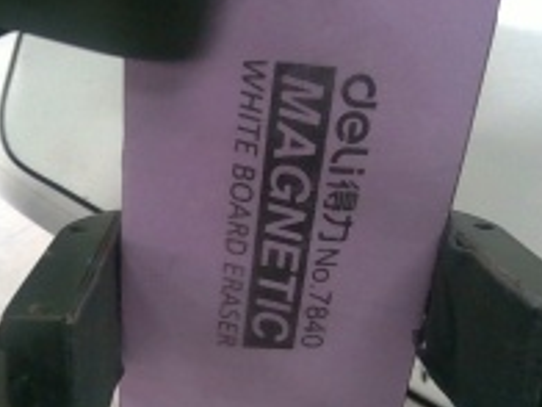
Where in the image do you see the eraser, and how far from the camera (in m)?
[313, 164], 0.091 m

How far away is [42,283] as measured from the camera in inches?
3.03

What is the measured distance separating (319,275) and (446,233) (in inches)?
0.81

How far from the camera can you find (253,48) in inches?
3.34

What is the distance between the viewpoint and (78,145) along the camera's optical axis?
0.254 m

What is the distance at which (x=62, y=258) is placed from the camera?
8.5cm

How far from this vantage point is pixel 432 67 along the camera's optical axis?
88 millimetres

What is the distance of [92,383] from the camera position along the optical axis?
7.7 cm

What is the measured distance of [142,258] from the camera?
9.3cm

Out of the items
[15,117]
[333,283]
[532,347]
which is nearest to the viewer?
[532,347]

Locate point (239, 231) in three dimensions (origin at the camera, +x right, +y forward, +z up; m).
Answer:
(-0.005, 0.092, -0.004)

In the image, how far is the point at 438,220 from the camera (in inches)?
3.75

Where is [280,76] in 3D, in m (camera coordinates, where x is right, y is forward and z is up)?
(0.001, 0.086, 0.018)

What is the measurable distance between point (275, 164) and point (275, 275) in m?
0.018

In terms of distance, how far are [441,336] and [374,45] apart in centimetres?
4.5

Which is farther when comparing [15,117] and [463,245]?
[15,117]
